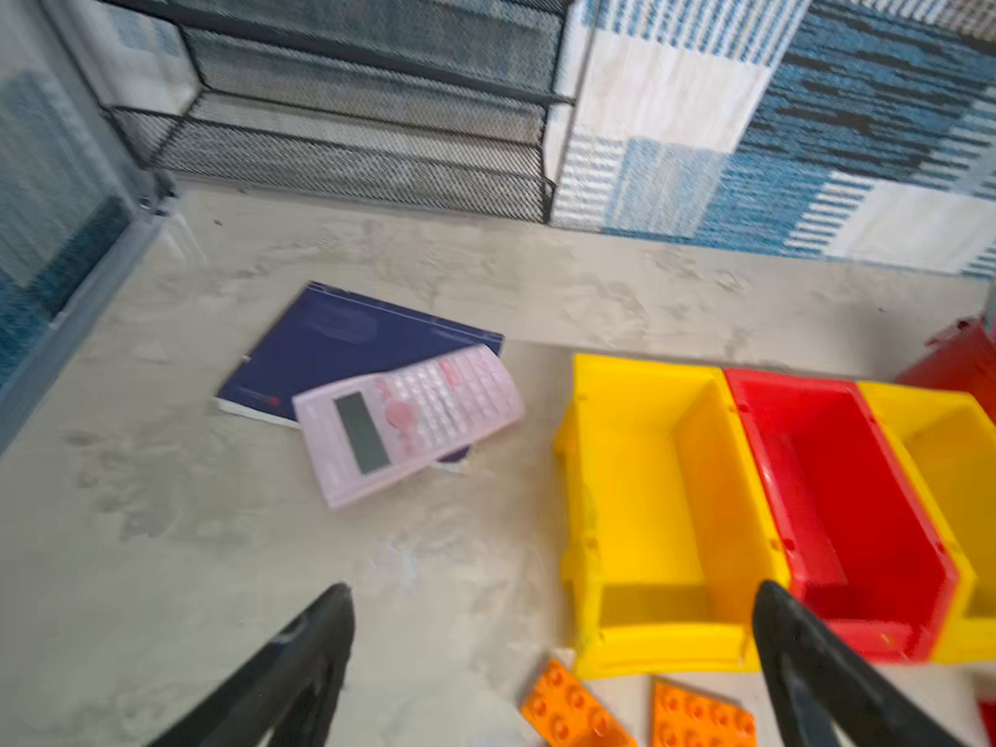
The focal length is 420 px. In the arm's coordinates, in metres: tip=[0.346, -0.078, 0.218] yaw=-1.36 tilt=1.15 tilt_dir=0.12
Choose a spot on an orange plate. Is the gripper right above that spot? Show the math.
Orange plate: pixel (694, 719)
Going straight down, the gripper lands at: (477, 674)
Error right in the picture ≈ 0.131 m
Error up in the picture ≈ -0.021 m
Picture right, in the arm's axes = (cos(yaw), sin(yaw)) = (cos(-1.36), sin(-1.36)) = (0.209, -0.978)
Picture up, in the arm's axes = (-sin(yaw), cos(yaw)) = (0.978, 0.209)
Move = error right * picture right + error up * picture up = 0.131 * (0.209, -0.978) + (-0.021) * (0.978, 0.209) = (0.007, -0.133) m
New position = tip + move = (0.346, -0.078) + (0.007, -0.133) = (0.353, -0.211) m
Distance to move = sqrt(0.007^2 + (-0.133)^2) = 0.133 m
Lined up (within 0.02 m)? 0.133 >= 0.02, so no
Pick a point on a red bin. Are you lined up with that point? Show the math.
Red bin: pixel (868, 558)
Going straight down, the gripper lands at: (477, 674)
Error right in the picture ≈ 0.280 m
Error up in the picture ≈ 0.066 m
Picture right, in the arm's axes = (cos(yaw), sin(yaw)) = (cos(-1.36), sin(-1.36)) = (0.209, -0.978)
Picture up, in the arm's axes = (-sin(yaw), cos(yaw)) = (0.978, 0.209)
Move = error right * picture right + error up * picture up = 0.280 * (0.209, -0.978) + 0.066 * (0.978, 0.209) = (0.123, -0.260) m
New position = tip + move = (0.346, -0.078) + (0.123, -0.260) = (0.469, -0.338) m
Distance to move = sqrt(0.123^2 + (-0.260)^2) = 0.288 m
Lined up (within 0.02 m)? 0.288 >= 0.02, so no
